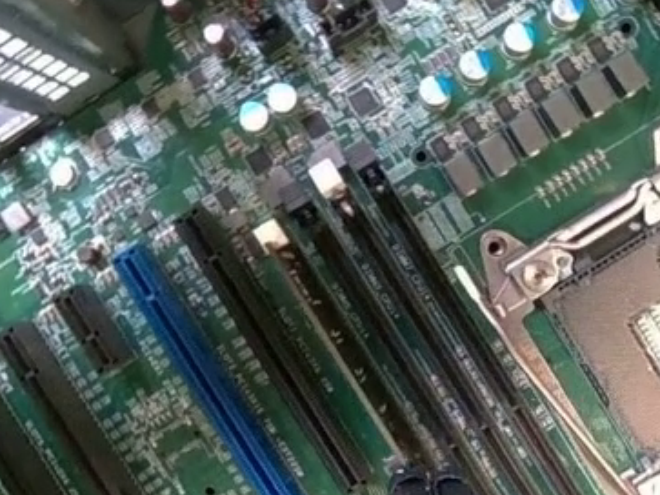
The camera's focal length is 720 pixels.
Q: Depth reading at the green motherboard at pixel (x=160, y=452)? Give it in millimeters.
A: 208 mm
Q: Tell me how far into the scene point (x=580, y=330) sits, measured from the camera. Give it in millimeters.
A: 194 mm
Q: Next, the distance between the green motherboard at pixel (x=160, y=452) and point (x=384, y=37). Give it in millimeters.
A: 135 mm
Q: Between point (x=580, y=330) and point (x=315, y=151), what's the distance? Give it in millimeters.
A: 88 mm
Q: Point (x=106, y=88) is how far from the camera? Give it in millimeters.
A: 209 mm
